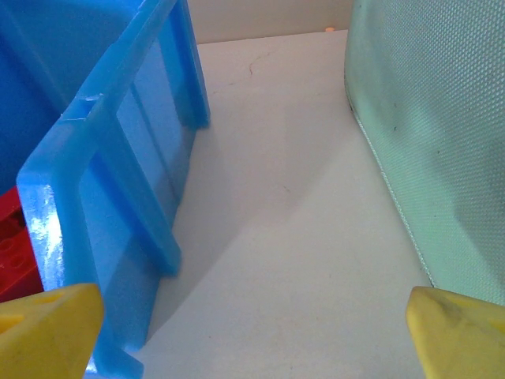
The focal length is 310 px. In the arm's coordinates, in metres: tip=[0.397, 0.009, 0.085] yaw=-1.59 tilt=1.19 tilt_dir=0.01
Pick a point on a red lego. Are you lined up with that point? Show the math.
Red lego: at (20, 278)
Where the gripper would land, going straight down: (267, 358)
Offset right in the image: about -0.131 m
Offset up in the image: about 0.036 m
Image right, in the arm's axes = (cos(yaw), sin(yaw)) = (cos(-1.59), sin(-1.59)) = (-0.019, -1.000)
Image up, in the arm's axes = (-sin(yaw), cos(yaw)) = (1.000, -0.019)
Move = offset right * image right + offset up * image up = -0.131 * (-0.019, -1.000) + 0.036 * (1.000, -0.019) = (0.038, 0.130) m
Target = tip + move = (0.397, 0.009) + (0.038, 0.130) = (0.435, 0.139) m
Distance to move = sqrt(0.038^2 + 0.130^2) = 0.135 m
Lined up (within 0.02 m)? 0.135 >= 0.02, so no
